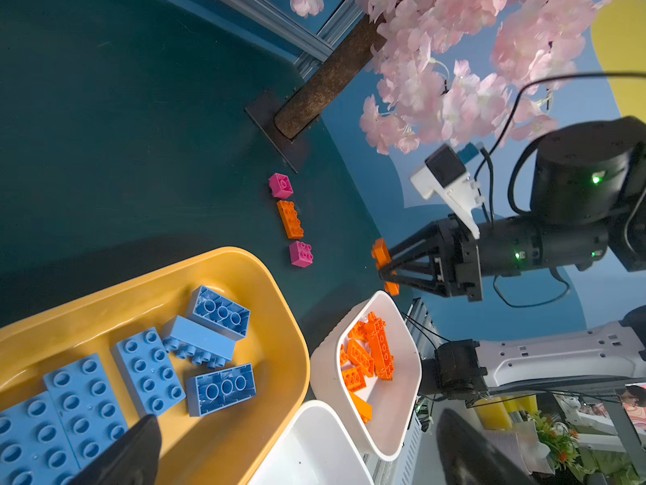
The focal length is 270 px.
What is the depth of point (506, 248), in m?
0.28
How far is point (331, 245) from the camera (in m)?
0.55
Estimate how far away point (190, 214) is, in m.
0.33
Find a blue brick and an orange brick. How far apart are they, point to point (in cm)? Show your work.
Blue brick: at (221, 389), depth ≈ 26.2 cm
Orange brick: at (294, 232), depth ≈ 45.1 cm
Offset in the image plane ≈ 17.1 cm
Depth offset = 45.1 - 26.2 = 18.9 cm
Straight-line distance = sqrt(offset in the image plane^2 + depth offset^2) = sqrt(17.1^2 + 18.9^2) = 25.5 cm
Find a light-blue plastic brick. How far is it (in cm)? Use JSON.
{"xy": [23, 435], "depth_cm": 16.5}
